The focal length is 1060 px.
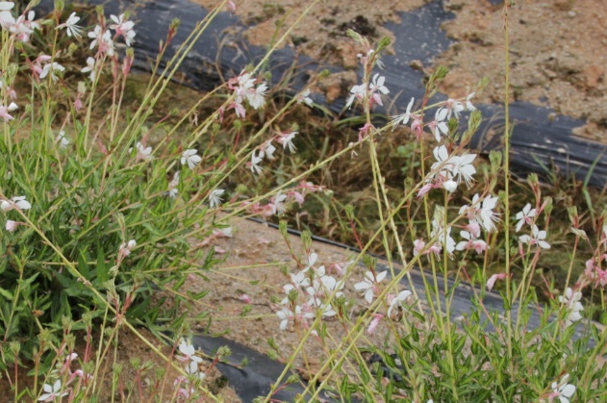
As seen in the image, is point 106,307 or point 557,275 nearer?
point 106,307

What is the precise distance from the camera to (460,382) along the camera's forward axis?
2365 mm

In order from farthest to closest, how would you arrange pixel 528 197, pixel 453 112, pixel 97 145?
pixel 528 197
pixel 97 145
pixel 453 112

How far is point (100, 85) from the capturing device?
461 cm

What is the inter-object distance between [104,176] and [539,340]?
1.23 meters

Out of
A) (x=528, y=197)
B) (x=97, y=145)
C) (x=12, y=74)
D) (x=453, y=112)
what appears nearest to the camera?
(x=453, y=112)

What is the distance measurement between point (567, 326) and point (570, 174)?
68.7 inches

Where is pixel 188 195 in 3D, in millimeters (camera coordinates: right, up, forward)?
(-353, 16, 3239)

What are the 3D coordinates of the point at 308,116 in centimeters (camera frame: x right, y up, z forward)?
(2, 34, 435)

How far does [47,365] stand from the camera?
279cm

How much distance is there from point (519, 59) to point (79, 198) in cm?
238

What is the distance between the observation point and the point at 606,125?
4338 mm

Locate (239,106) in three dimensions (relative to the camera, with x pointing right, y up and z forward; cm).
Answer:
(-16, 23, 268)

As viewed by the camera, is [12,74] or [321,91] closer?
[12,74]

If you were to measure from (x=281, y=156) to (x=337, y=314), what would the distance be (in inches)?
78.1

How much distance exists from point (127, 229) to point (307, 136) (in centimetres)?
168

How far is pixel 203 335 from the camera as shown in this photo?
313cm

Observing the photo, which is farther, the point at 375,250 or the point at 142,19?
the point at 142,19

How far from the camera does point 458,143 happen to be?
7.53 ft

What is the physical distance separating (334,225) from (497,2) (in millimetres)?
1431

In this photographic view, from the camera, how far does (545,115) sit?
436 cm

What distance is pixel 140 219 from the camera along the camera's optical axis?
2850mm

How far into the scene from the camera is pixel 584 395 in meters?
2.27
